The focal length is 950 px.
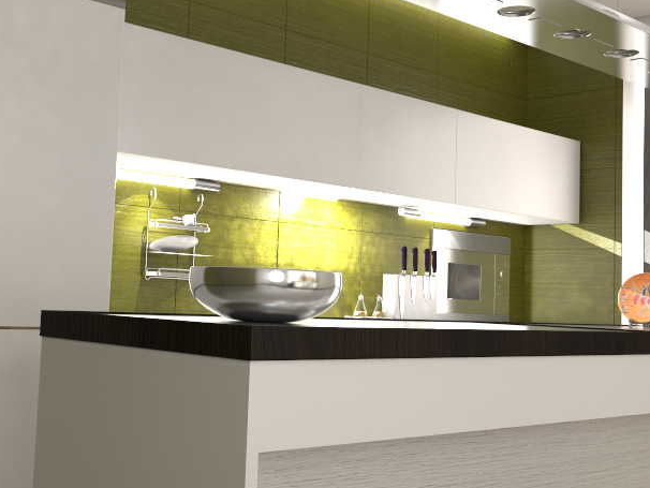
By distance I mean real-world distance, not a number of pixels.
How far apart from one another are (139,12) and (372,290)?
1.68m

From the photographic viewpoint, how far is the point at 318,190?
13.0 feet

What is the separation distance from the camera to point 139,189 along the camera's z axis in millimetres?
3497

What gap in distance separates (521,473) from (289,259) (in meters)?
1.85

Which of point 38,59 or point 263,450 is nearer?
point 263,450

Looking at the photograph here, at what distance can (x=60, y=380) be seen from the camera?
187 cm

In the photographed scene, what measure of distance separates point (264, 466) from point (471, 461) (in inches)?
25.2

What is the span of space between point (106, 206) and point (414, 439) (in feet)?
4.17

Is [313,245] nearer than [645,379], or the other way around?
[645,379]

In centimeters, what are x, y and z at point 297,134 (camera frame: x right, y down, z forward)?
(-11, -42, 362)

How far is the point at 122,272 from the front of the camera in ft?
11.3

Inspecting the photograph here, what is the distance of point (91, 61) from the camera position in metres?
2.82

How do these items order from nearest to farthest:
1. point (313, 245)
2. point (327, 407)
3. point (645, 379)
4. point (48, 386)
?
point (327, 407), point (48, 386), point (645, 379), point (313, 245)

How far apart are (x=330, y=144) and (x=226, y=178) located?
1.43 ft

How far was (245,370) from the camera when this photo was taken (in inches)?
58.3

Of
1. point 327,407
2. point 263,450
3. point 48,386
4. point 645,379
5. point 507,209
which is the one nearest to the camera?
point 263,450

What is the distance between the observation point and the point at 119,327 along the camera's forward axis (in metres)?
1.73

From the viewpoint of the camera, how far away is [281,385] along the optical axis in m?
1.52

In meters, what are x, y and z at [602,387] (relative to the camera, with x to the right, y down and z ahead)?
(0.63, 0.32, 2.23)

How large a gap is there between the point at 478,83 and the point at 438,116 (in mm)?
898

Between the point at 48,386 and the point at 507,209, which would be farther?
the point at 507,209

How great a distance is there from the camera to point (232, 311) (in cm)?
185

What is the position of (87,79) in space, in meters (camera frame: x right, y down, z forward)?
(-0.72, -0.49, 2.81)
